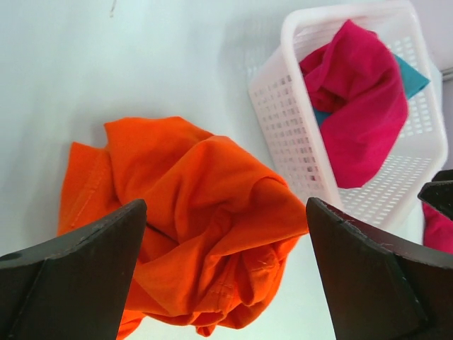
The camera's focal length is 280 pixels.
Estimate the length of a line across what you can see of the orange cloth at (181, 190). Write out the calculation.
Physical size ≈ 15.2 cm
Edge pixels: (179, 118), (186, 324)
Size in pixels = √((186 - 179)² + (324 - 118)²) = 206 px
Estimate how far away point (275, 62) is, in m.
0.272
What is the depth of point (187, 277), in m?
0.174
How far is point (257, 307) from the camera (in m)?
0.226
